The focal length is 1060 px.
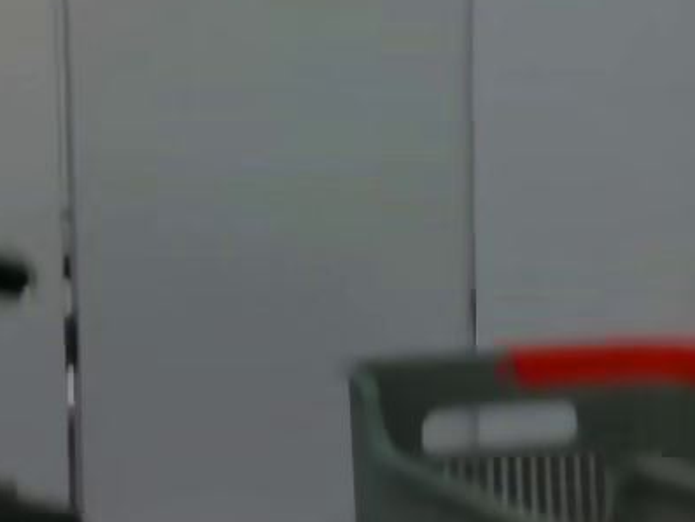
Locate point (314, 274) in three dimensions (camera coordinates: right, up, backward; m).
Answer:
(-0.029, -0.012, -0.936)

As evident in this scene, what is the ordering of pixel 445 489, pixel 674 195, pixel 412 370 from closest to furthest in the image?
pixel 445 489
pixel 412 370
pixel 674 195

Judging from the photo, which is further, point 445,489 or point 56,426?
point 56,426

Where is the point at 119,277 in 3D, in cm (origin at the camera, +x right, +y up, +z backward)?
(-18.9, -1.4, -87.3)

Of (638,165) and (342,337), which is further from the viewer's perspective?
(342,337)

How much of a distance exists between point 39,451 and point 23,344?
8.8cm

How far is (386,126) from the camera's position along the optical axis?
0.953 m

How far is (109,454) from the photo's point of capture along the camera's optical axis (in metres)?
0.878

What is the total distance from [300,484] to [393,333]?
15.6cm

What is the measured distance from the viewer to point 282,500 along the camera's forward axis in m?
0.937

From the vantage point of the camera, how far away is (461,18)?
97.2cm

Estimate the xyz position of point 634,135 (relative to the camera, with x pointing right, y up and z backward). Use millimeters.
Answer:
(208, 92, -787)

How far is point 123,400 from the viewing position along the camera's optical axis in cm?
88.0

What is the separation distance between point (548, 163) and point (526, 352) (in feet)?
0.766

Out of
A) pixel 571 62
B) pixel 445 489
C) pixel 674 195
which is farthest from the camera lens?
pixel 571 62

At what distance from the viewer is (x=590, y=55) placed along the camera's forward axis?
828 millimetres

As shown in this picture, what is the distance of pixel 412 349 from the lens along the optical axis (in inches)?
38.39

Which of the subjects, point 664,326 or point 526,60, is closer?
point 664,326

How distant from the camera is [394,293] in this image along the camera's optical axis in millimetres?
965

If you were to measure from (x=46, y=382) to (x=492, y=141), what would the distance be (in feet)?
1.434

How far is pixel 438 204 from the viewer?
97.5 centimetres

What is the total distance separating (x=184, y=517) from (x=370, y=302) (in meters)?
0.245

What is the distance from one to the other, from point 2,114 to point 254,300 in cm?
26.2
